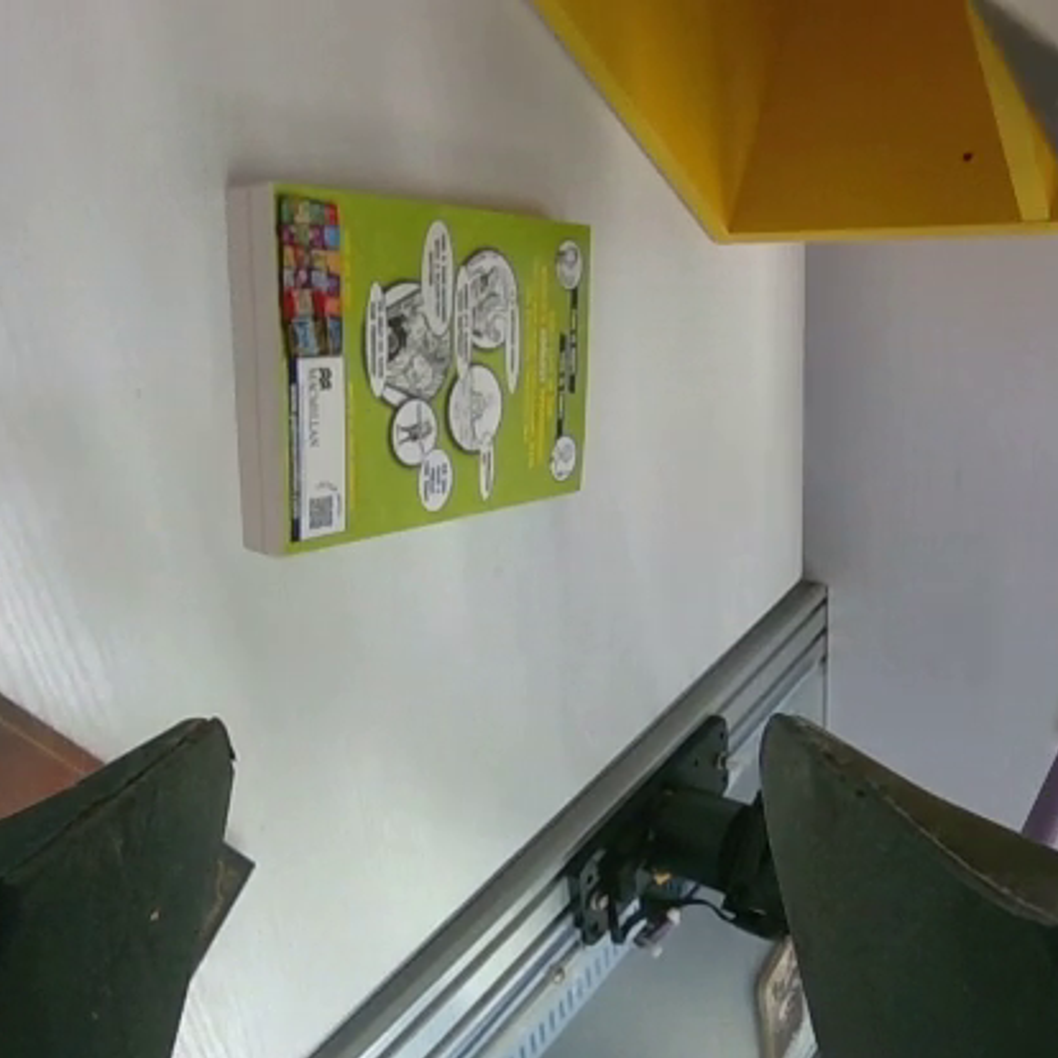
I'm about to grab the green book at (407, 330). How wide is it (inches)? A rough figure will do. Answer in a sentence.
The real width of the green book at (407, 330) is roughly 5 in.
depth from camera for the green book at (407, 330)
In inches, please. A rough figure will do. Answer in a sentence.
The z-distance from the camera to the green book at (407, 330) is 16 in.
